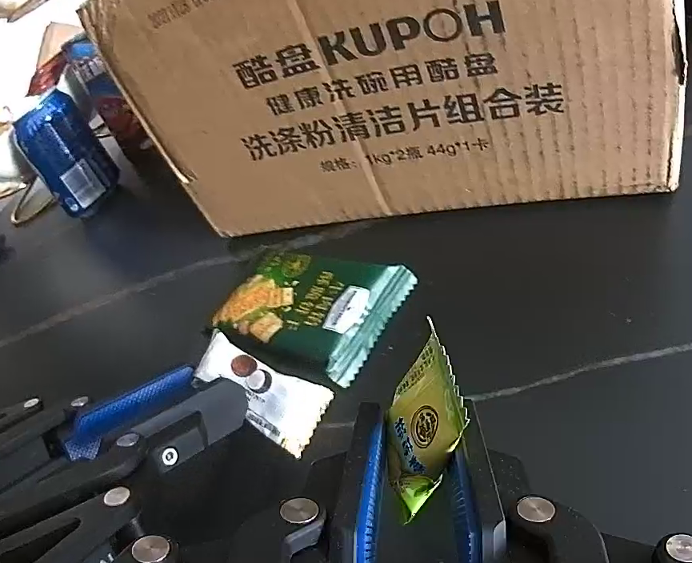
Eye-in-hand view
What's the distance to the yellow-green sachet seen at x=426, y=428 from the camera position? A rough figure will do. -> 4 inches.
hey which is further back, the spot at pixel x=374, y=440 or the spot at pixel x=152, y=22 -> The spot at pixel x=152, y=22.
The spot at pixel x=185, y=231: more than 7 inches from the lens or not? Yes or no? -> Yes.
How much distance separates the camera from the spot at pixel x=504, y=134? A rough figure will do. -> 7 inches.
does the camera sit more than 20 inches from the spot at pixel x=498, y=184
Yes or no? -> No.
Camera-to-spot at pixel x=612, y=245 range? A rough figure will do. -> 7 inches.
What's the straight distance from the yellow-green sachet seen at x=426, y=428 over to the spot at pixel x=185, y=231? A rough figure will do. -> 9 inches.
